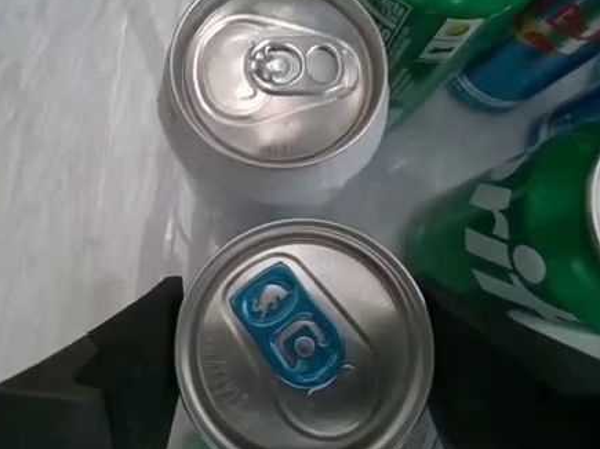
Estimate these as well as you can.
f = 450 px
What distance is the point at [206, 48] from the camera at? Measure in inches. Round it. Its depth is about 4 inches.
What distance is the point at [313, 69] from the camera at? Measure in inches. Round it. Its depth is about 4 inches.
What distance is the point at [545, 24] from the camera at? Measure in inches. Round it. Its depth is about 7 inches.
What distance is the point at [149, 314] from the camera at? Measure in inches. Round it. Its depth is about 3 inches.
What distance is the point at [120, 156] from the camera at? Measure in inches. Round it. Its depth is about 9 inches.
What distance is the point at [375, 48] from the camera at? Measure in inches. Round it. Its depth is about 5 inches.
